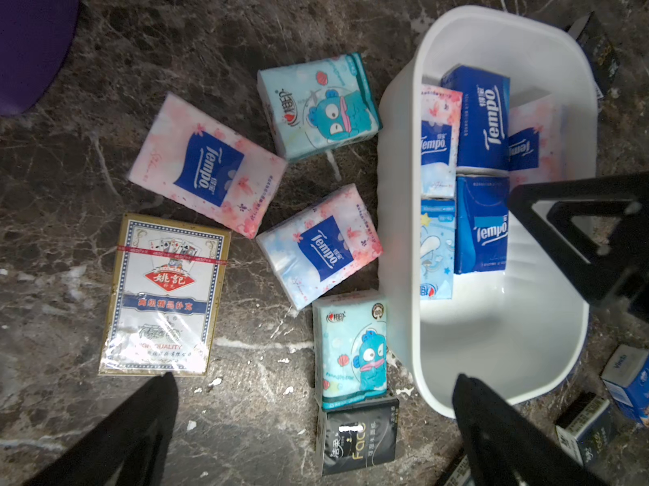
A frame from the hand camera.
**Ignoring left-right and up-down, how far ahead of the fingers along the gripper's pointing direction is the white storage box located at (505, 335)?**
Projected onto the approach axis, the distance from the fingertips to the white storage box located at (505, 335) comes to 0.121 meters.

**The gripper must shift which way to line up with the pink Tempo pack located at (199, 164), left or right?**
To grasp the pink Tempo pack located at (199, 164), the jaws have to slide left.

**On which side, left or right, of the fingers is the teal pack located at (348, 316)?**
In the photo, the teal pack located at (348, 316) is found to the right of the gripper.

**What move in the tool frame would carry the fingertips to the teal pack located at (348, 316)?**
The fingertips will meet the teal pack located at (348, 316) after a gripper-frame move of 0.019 meters right, 0.043 meters down and 0.083 meters forward.

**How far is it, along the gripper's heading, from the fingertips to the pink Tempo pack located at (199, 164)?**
Only counting the approach direction, the pink Tempo pack located at (199, 164) is forward of the fingertip plane by 0.092 meters.

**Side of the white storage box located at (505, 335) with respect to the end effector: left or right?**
The side of the gripper that the white storage box located at (505, 335) is on is the right.

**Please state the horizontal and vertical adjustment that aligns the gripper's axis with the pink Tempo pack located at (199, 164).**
To center the pink Tempo pack located at (199, 164) on the tool axis, the gripper moves 0.068 meters left and 0.052 meters up.

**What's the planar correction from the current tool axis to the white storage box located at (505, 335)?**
To center the white storage box located at (505, 335) on the tool axis, the gripper moves 0.168 meters right and 0.099 meters down.

